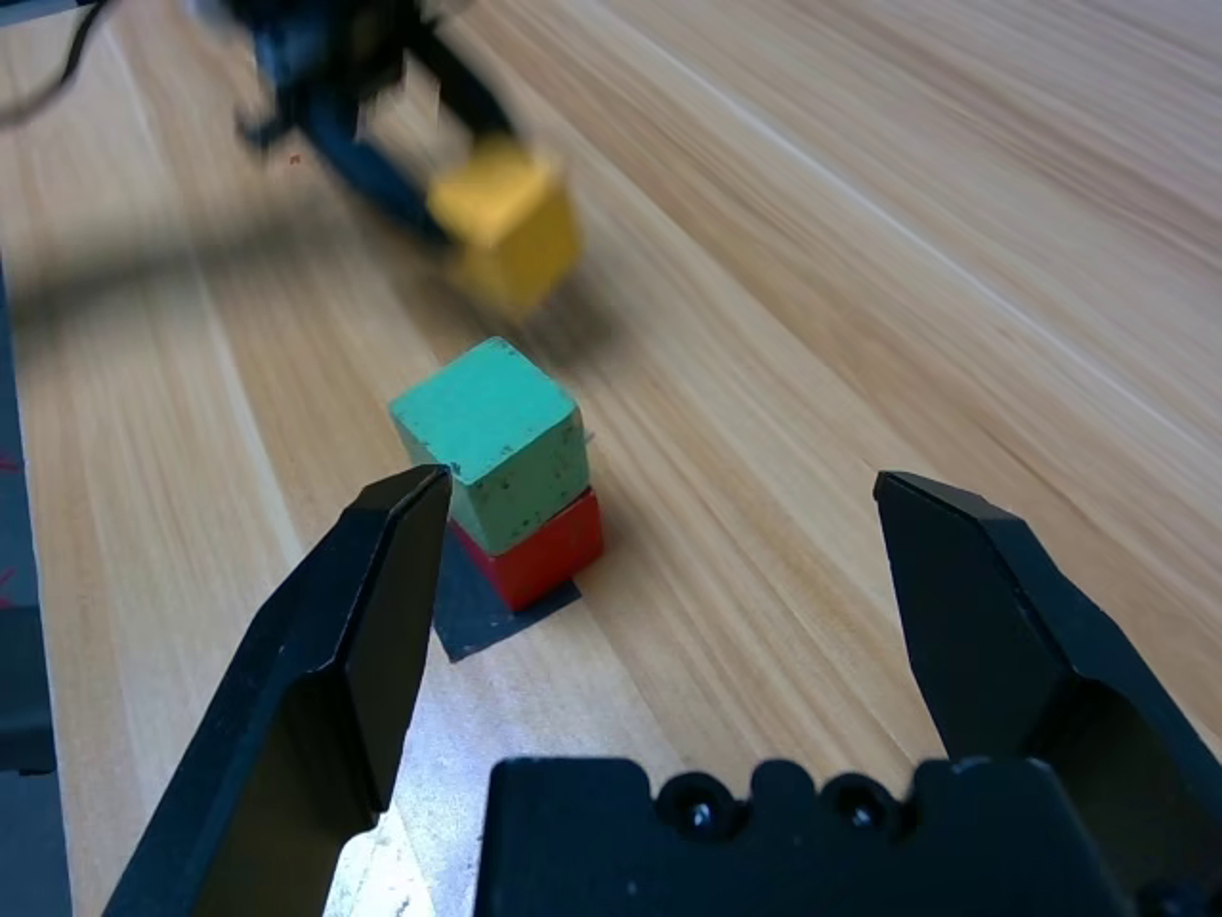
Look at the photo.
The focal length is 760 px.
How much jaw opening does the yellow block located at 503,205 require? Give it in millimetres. 43 mm
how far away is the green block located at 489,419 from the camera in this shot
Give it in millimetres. 208 mm
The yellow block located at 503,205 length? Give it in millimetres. 63 mm
